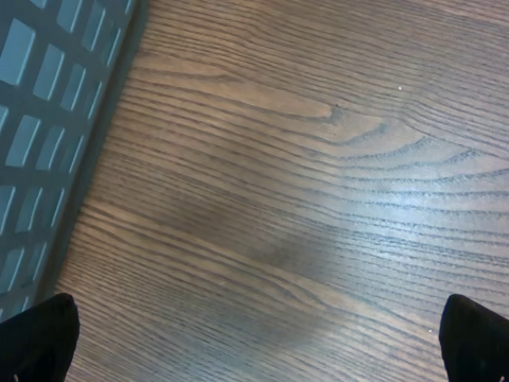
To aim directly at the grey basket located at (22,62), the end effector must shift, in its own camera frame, up.
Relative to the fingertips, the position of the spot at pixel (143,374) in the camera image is lower.
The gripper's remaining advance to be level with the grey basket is 0.09 meters.
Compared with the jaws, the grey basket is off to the left.
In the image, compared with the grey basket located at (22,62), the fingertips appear lower.
